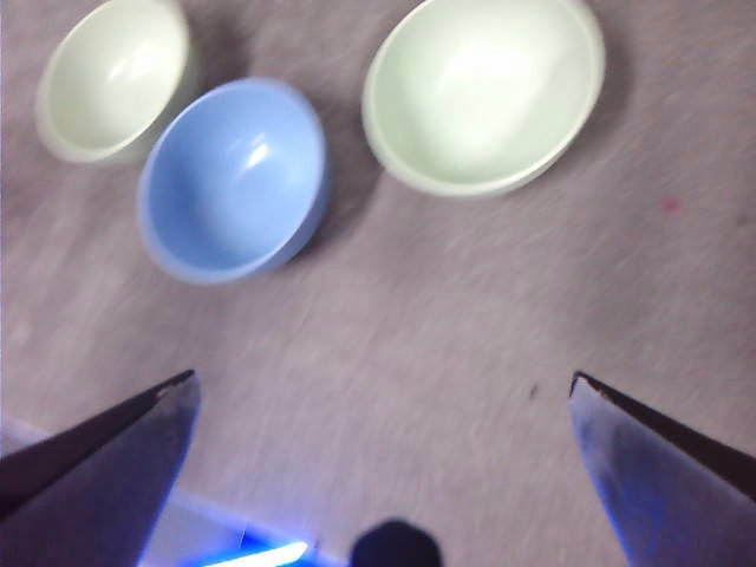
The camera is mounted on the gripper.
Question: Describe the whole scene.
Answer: Three empty bowls, two pale green and one blue, sit on a greyish surface near the top of a slightly blurry view. Two dark gripper fingers reach in from the lower left and lower right. A bright blue-white glow shows at the bottom left.

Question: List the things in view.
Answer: Two pale green bowls, a blue bowl, gripper fingers, a grey surface, a bright blue glow

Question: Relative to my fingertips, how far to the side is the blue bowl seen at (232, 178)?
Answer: Approximately 11.9 centimetres left.

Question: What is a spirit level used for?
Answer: It is used to check whether a surface is level or upright.

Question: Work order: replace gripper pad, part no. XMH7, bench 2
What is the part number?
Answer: The part number is XMH7.

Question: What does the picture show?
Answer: A gripper is held over a grey surface with two pale green bowls and one blue bowl on it.

